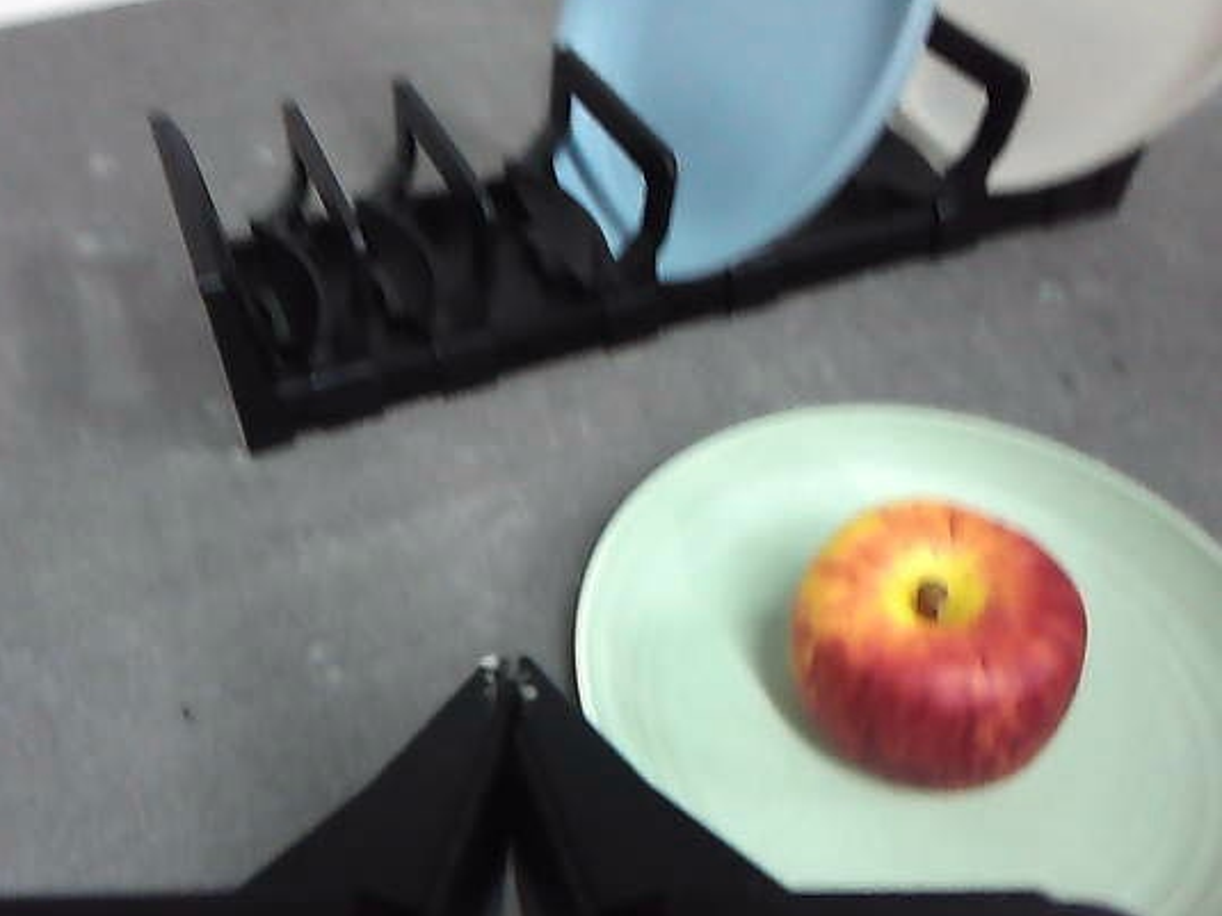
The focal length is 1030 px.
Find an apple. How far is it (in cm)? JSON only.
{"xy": [935, 624], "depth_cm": 25.5}
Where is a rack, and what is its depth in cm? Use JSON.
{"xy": [350, 309], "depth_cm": 41.3}
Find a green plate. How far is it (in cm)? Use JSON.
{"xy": [1113, 814], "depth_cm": 28.0}
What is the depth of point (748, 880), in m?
0.079
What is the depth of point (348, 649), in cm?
33.0
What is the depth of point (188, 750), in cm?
30.7
